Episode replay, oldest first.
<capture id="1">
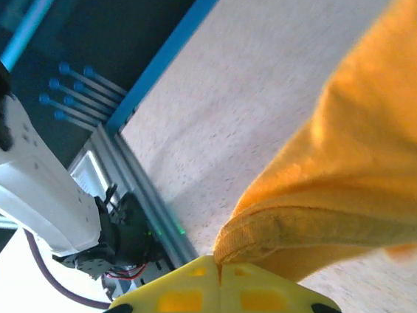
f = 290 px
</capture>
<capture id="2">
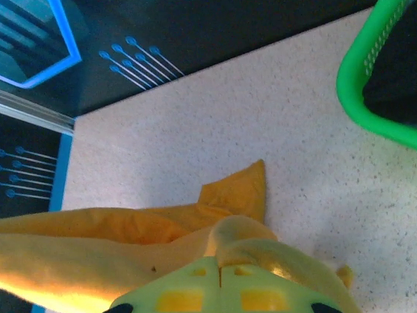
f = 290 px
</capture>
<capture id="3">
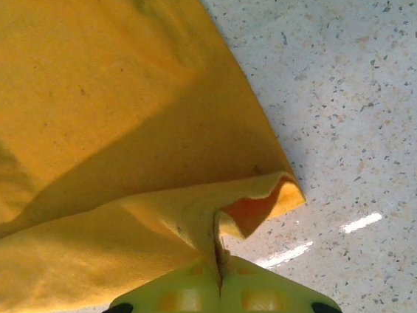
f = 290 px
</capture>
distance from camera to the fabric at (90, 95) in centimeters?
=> Its depth is about 20.4cm.
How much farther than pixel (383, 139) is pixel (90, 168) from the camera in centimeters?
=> Roughly 4.0cm farther from the camera.
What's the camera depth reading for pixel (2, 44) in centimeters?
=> It's roughly 21.0cm from the lens.
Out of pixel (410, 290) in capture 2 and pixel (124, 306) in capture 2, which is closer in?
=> Pixel (124, 306) in capture 2 is in front.
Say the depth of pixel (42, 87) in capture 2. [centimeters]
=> It's about 67.2cm away.
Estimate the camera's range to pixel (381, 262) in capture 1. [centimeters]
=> It's about 27.8cm away.
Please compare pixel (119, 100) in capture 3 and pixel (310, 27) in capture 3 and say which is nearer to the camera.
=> Pixel (310, 27) in capture 3, I think.
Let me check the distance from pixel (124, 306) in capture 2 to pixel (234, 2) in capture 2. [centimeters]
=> approx 44.6cm
